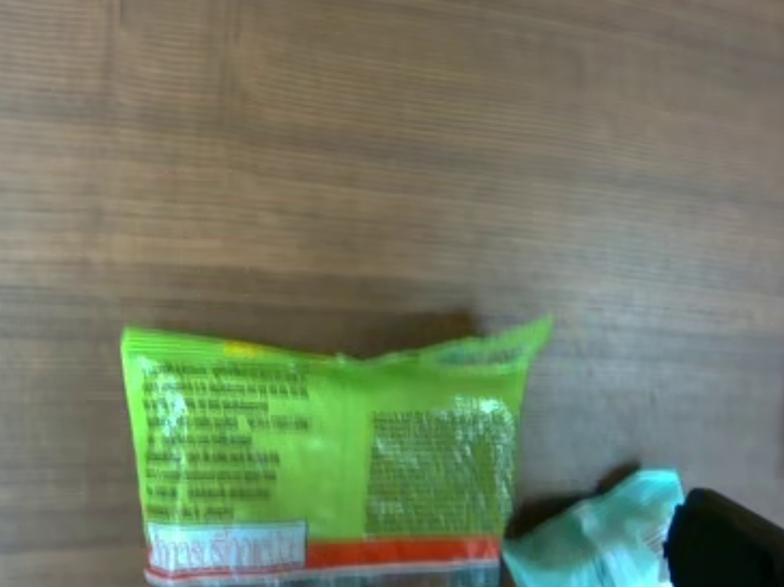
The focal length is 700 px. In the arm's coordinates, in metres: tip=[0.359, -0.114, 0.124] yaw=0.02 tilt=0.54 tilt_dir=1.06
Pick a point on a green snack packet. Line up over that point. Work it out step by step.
Green snack packet: pixel (329, 463)
Where the gripper would land: (213, 401)
Error right in the picture: about 0.035 m
Error up in the picture: about -0.020 m
Picture right, in the arm's axes = (cos(yaw), sin(yaw)) = (cos(0.02), sin(0.02)) = (1.000, 0.020)
Picture up, in the arm's axes = (-sin(yaw), cos(yaw)) = (-0.020, 1.000)
Move = error right * picture right + error up * picture up = 0.035 * (1.000, 0.020) + (-0.020) * (-0.020, 1.000) = (0.035, -0.019) m
New position = tip + move = (0.359, -0.114) + (0.035, -0.019) = (0.394, -0.133) m
Length of the move = sqrt(0.035^2 + (-0.019)^2) = 0.040 m
Lined up already (within 0.02 m)? 0.040 >= 0.02, so no
